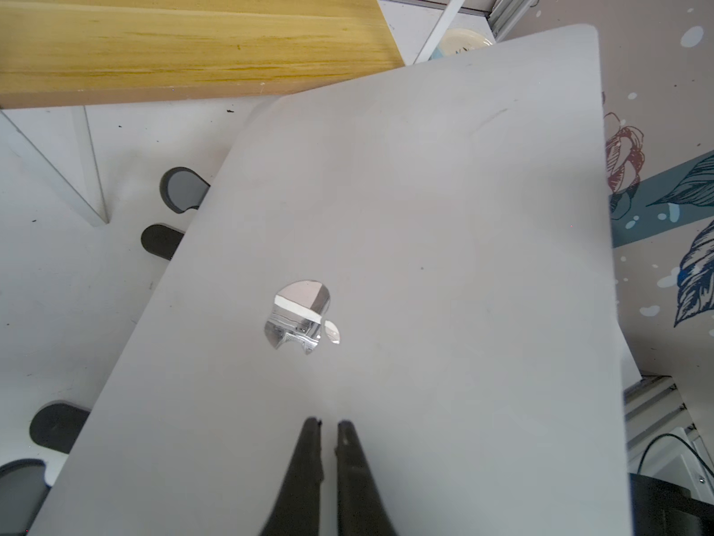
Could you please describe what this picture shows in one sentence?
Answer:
A closed silver laptop with a shiny apple-shaped logo lies on a white surface near a light wooden board, with dark gripper tips at the bottom edge and a leaf-patterned surface on the right.
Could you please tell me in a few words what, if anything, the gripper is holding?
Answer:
Nothing is being held
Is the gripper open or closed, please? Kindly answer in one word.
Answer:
Closed
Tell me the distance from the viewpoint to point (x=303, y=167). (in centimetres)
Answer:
Approximately 16.5 cm.
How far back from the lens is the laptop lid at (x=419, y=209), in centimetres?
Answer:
Close to 12.5 cm.
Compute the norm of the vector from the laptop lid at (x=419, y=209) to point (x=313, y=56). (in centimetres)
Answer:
Roughly 16.8 cm in a straight line.
